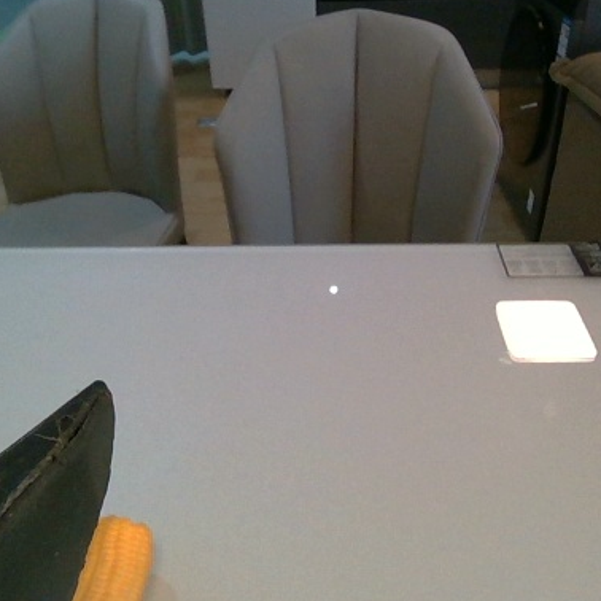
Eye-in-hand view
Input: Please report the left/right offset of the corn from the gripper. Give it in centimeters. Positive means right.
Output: -13
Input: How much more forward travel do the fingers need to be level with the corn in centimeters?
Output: 17
